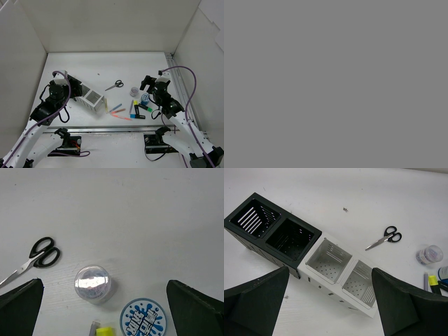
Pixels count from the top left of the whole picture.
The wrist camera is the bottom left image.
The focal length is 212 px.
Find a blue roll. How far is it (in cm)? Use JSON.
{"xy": [142, 322], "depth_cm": 27.9}
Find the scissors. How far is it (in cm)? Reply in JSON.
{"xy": [36, 258], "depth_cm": 43.2}
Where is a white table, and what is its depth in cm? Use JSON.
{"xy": [175, 191], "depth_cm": 41.5}
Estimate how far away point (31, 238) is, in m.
0.458
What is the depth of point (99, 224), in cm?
42.9
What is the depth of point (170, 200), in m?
0.410
